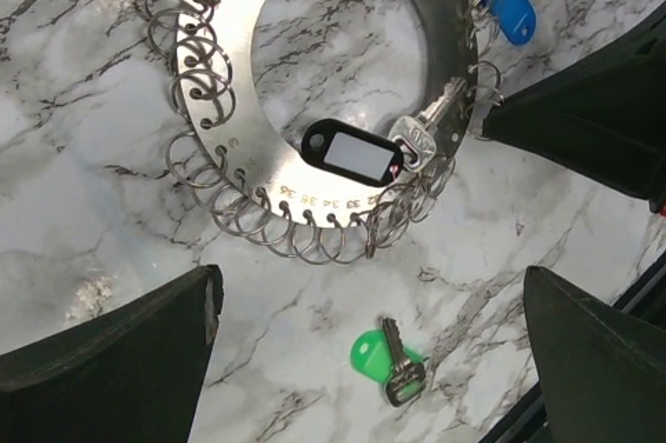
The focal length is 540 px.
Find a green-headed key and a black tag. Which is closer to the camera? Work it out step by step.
Green-headed key: pixel (384, 362), depth ≈ 27.4 cm
Black tag: pixel (355, 152), depth ≈ 23.5 cm
Depths: 23.5 < 27.4
Answer: black tag
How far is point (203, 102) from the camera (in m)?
0.20
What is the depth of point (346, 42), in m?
0.23
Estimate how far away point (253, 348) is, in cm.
23.3
